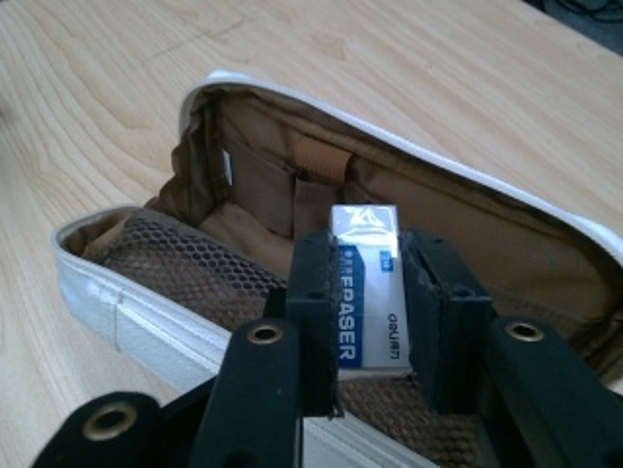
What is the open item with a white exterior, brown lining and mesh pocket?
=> A zippered pencil case
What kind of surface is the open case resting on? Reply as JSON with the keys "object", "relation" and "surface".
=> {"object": "open case", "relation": "on", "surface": "light wood-grain tabletop"}
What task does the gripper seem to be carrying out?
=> Moving an eraser into or out of a pencil case
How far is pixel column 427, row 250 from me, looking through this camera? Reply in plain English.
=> Looks like 0.089 meters.
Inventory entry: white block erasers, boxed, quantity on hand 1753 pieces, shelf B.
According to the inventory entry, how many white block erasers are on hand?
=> There are 1753 pieces on hand.
